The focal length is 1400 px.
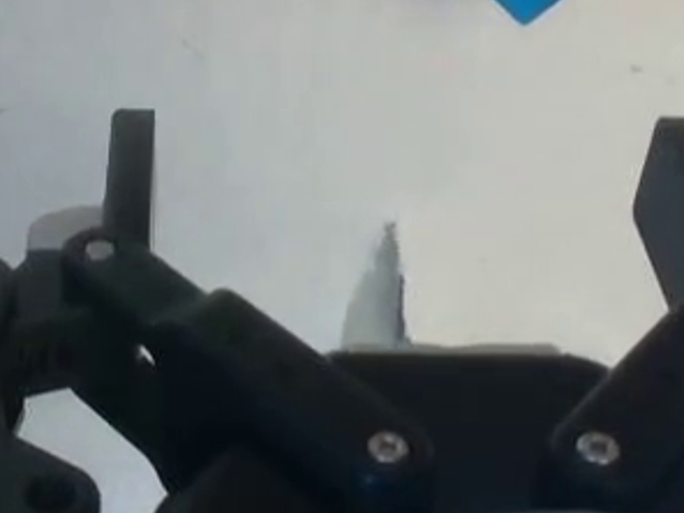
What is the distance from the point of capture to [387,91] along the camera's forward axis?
0.495 meters

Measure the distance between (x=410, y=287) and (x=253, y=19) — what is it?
0.439ft

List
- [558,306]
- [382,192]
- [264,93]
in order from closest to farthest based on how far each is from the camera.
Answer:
[264,93]
[382,192]
[558,306]

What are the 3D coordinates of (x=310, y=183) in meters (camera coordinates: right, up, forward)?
(-0.011, 0.027, 0.519)

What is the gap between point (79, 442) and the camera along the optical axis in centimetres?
60.6

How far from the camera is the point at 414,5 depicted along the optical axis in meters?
0.474

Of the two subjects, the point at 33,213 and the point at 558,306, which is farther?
the point at 558,306

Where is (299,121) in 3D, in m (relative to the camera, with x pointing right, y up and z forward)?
(-0.015, 0.048, 0.500)

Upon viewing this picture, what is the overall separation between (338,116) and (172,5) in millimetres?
73

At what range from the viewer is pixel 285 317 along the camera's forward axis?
0.562 m

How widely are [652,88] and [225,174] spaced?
152 millimetres

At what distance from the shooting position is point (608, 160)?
0.524 meters

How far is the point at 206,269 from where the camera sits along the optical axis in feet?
1.778

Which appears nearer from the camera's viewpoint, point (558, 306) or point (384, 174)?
point (384, 174)

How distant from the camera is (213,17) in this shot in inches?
18.50

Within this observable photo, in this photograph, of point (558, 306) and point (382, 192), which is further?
point (558, 306)

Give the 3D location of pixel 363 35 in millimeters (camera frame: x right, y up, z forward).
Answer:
(7, 74, 480)

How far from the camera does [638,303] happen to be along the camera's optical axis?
0.572m

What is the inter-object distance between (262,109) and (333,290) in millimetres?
91

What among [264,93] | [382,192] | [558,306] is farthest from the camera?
[558,306]

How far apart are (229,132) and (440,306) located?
0.393ft

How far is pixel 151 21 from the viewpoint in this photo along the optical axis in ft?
1.539

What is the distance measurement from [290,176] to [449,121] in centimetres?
6.0
